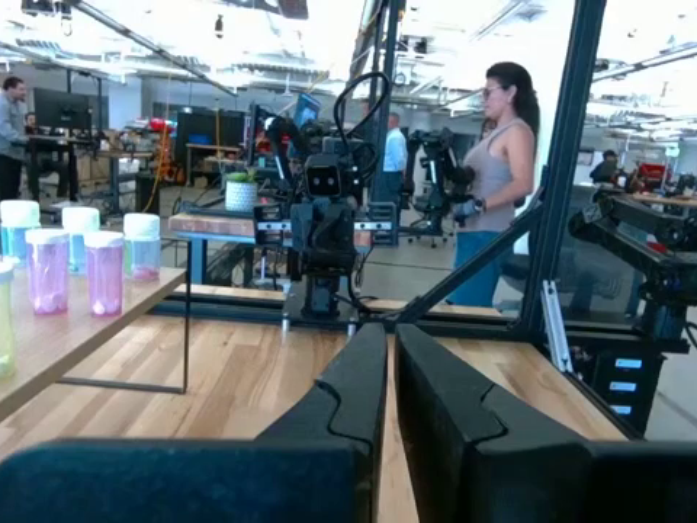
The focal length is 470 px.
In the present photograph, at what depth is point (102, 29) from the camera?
13.897 ft

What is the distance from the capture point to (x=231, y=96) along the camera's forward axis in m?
4.46

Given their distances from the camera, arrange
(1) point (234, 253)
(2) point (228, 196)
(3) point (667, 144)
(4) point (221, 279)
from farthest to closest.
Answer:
1. (3) point (667, 144)
2. (1) point (234, 253)
3. (4) point (221, 279)
4. (2) point (228, 196)

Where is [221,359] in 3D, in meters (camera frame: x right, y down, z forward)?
(-0.170, 0.131, 0.630)

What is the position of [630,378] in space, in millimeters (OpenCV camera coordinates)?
(480, 199, 786)

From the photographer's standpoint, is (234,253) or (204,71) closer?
(234,253)

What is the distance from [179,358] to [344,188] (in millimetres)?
327

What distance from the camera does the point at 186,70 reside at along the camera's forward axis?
430.4cm

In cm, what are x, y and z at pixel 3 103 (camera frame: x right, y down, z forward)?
(-279.3, -127.7, 381.2)

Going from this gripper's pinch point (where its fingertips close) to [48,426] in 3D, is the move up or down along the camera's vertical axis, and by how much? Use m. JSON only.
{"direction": "down", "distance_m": 0.139}

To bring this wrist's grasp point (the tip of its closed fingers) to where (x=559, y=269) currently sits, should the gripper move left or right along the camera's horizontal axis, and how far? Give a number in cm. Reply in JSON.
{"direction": "right", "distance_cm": 33.1}

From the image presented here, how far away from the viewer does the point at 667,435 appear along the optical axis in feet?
6.74

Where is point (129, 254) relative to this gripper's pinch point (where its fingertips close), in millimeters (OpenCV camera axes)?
(-216, -26, 333)

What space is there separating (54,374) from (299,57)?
4.45m

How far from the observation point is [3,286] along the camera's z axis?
262 mm

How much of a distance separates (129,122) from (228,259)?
2.76 m

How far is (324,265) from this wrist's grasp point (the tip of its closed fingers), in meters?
0.64

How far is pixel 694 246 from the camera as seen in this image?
74.8 centimetres

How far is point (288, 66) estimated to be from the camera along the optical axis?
431.1cm

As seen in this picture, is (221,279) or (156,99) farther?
(156,99)

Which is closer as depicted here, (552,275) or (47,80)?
(552,275)

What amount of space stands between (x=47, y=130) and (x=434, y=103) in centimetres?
358.3

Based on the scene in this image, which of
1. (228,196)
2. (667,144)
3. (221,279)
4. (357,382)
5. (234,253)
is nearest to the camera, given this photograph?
(357,382)

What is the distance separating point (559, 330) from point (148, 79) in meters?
4.63

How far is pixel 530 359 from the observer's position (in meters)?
0.72

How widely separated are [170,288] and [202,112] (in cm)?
434.7

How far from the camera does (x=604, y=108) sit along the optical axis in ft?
13.84
